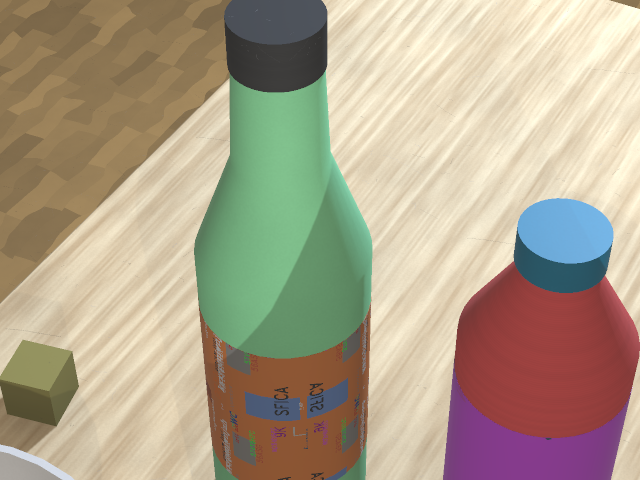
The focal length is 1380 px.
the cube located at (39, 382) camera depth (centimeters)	57.1
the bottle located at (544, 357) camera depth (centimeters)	44.1
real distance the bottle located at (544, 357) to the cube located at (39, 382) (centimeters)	22.9
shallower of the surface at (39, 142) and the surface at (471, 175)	surface at (471, 175)
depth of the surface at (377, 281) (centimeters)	64.5
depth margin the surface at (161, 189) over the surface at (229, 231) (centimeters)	25.5
